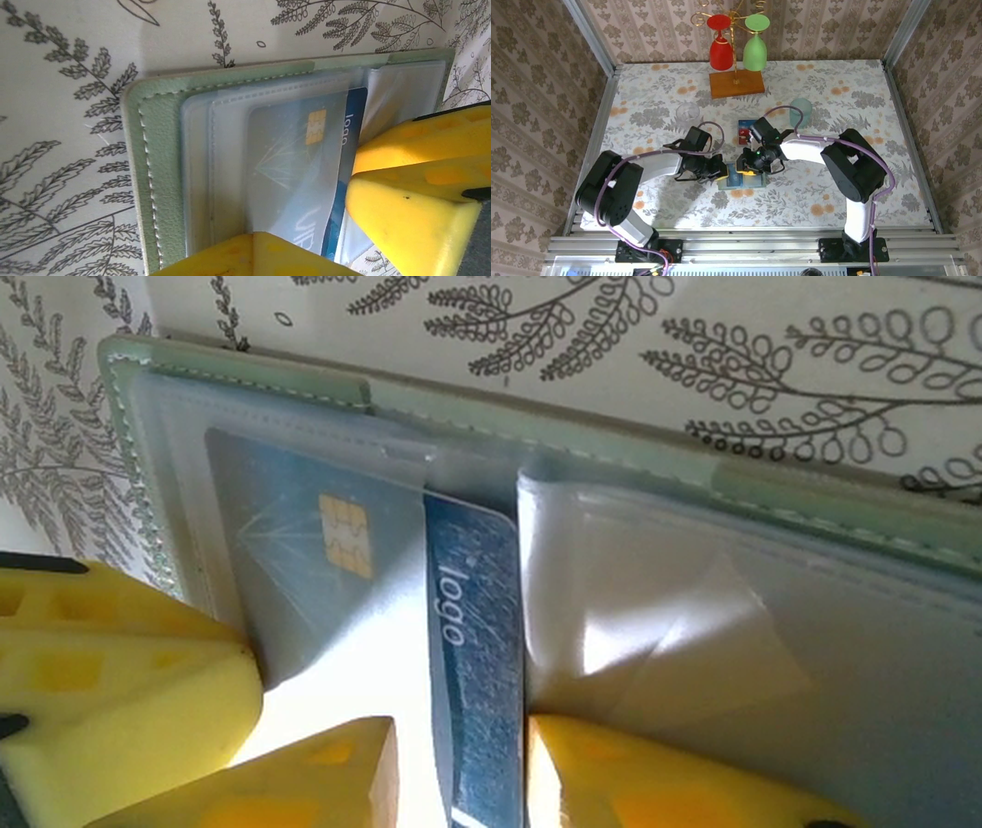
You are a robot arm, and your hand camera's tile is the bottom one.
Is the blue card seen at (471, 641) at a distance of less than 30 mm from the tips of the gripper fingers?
Yes

